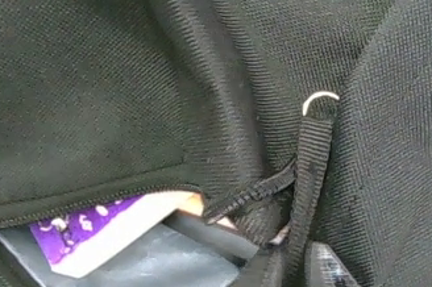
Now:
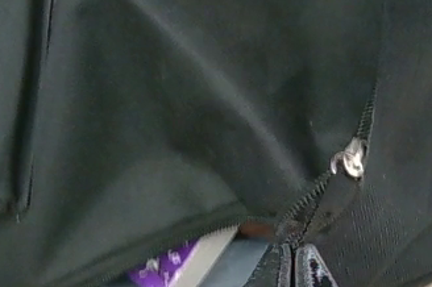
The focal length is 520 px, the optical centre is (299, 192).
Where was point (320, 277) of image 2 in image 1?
on the gripper
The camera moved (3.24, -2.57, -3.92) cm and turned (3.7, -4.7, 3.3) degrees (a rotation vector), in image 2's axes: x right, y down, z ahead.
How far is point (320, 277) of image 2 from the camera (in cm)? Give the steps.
Match in image 1: it moves with the camera, so can't triangulate
Estimated depth ≈ 11.3 cm
